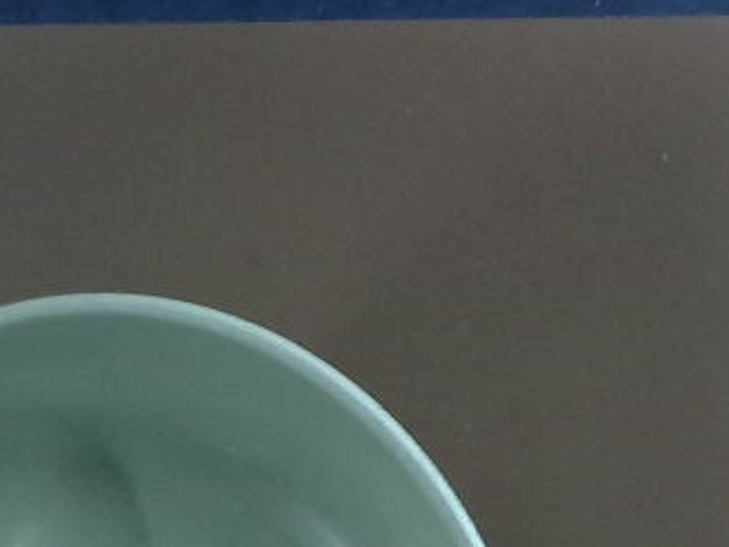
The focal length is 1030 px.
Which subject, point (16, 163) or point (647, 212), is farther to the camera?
point (16, 163)

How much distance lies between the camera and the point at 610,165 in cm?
24.1

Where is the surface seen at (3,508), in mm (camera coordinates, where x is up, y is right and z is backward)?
(-45, -69, -208)

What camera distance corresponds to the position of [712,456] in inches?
9.12

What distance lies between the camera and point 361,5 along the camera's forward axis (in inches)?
10.09

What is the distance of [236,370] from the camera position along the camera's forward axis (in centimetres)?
19.2

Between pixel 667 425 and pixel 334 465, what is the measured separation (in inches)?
3.25

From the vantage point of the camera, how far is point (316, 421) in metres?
0.194

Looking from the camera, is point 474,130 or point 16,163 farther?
point 16,163

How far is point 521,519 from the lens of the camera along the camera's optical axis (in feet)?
0.786

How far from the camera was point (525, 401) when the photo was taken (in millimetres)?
241

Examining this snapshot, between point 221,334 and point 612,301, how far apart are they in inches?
3.86

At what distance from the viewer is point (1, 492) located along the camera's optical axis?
0.207 metres

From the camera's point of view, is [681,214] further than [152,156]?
No

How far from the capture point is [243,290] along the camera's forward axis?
0.843 feet

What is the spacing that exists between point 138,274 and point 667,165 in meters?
0.133

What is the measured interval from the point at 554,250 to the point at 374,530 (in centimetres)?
8.0

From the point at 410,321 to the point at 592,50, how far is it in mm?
79

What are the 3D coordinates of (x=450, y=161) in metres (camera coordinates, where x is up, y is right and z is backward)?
(0.027, 0.021, -0.249)

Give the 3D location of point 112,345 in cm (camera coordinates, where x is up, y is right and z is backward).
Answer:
(-1.3, -4.5, -19.1)

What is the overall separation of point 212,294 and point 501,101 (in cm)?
8.6
